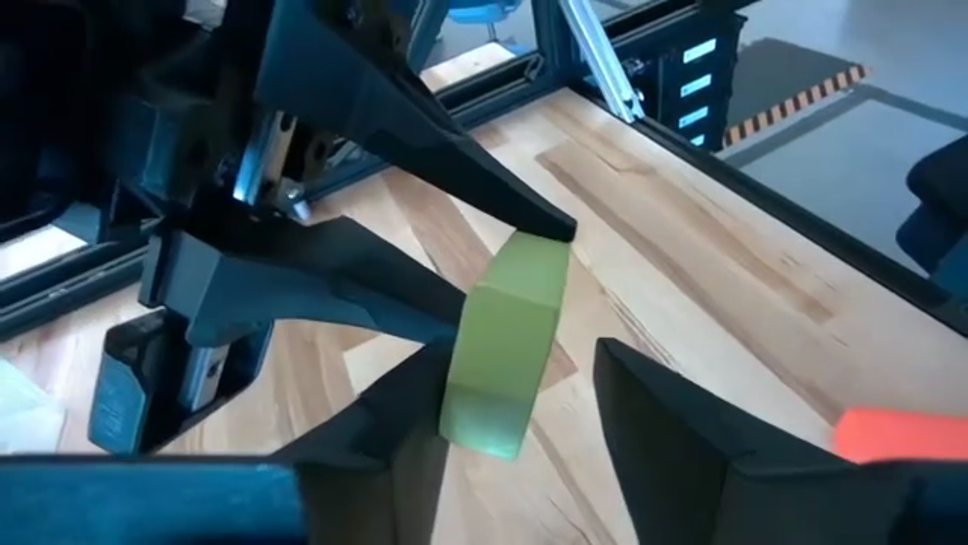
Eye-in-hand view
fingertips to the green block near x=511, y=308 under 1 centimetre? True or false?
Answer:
false
